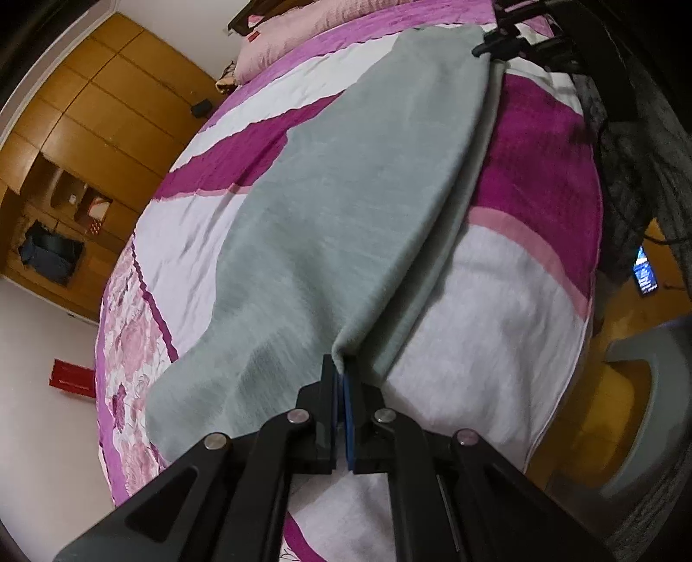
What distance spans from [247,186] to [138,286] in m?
0.337

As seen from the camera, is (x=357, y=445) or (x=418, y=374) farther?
(x=418, y=374)

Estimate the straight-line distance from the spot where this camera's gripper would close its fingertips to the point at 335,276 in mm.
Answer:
46

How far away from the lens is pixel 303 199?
0.182 metres

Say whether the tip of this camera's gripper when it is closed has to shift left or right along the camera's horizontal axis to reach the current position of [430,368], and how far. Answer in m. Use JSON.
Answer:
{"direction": "right", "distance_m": 0.039}

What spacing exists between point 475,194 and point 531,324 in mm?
71

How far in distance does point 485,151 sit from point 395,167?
0.058 meters

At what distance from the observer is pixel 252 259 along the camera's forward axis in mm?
180

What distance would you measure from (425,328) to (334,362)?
43 millimetres

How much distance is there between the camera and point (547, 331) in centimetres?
7.6

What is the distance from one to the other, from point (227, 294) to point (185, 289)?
113 mm

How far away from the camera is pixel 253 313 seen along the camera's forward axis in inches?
6.33

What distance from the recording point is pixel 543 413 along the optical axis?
69 mm

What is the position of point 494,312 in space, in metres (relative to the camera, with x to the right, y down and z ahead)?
(0.062, 0.007, 0.089)

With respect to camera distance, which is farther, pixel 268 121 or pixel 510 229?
pixel 268 121

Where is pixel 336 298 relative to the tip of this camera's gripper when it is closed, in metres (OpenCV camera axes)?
(0.001, -0.033, 0.006)

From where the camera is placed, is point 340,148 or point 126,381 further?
point 126,381

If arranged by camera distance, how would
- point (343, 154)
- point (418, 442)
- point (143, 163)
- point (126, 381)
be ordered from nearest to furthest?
1. point (418, 442)
2. point (343, 154)
3. point (126, 381)
4. point (143, 163)

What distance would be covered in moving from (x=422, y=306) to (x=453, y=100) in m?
0.156

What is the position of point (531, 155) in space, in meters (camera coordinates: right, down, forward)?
(0.105, -0.075, 0.097)

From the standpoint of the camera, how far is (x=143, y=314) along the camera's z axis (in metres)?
0.336

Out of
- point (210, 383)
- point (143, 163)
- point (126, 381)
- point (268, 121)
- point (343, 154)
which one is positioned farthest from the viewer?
point (143, 163)

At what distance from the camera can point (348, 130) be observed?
19.2cm

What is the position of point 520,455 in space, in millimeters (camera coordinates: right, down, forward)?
(71, 61, 67)

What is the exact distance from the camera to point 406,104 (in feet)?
0.548

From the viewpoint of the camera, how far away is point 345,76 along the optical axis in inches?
11.20

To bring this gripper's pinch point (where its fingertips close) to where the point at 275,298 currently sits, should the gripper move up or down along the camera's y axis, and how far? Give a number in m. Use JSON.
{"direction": "up", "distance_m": 0.033}
